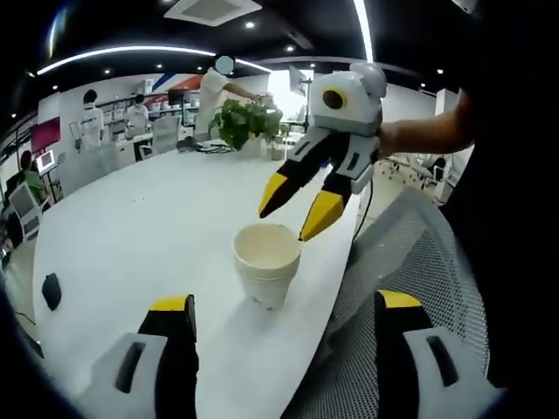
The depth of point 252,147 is 88.5 cm.
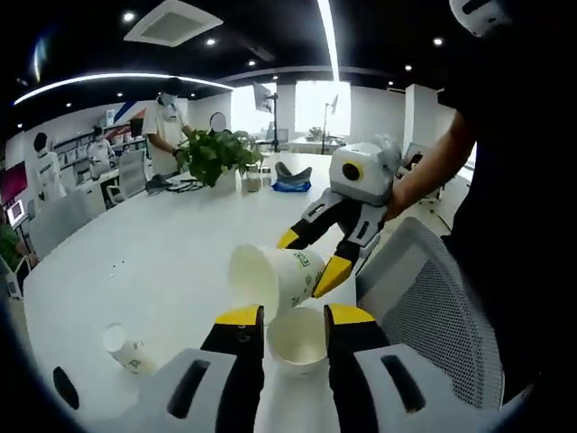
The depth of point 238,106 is 519.1 cm.
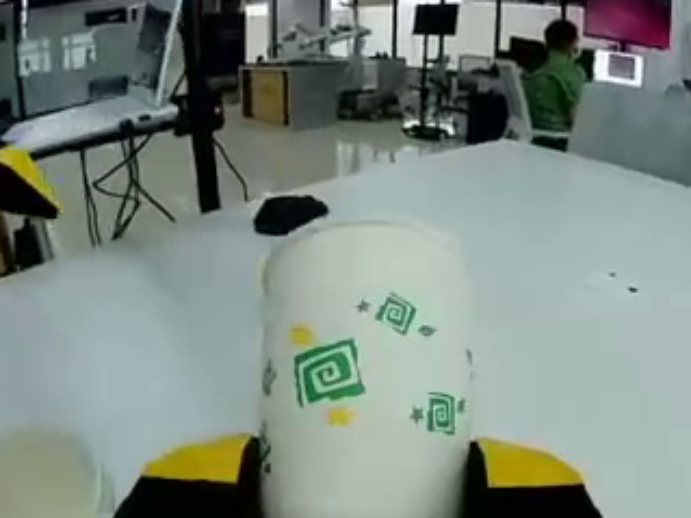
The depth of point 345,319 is 11.2 cm.
